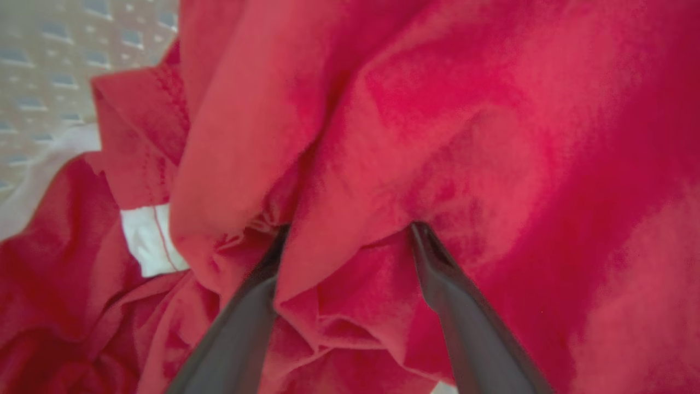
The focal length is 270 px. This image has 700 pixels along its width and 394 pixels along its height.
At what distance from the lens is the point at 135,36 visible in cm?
8.9

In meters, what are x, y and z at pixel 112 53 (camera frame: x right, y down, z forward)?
(-0.083, -0.054, 0.089)

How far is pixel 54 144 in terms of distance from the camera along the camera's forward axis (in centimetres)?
10.2

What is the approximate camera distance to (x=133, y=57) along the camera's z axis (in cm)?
9.5

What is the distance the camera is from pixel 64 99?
90 mm

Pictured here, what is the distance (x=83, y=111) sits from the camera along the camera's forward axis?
0.10 meters

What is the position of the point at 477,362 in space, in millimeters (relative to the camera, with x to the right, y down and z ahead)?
(28, 34, 58)

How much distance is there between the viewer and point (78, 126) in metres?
0.10

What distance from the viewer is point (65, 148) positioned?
0.11 m

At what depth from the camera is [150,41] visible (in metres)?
0.09

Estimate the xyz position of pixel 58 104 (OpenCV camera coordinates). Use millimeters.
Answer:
(-105, -37, 90)

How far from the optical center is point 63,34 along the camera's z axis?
7.2 centimetres
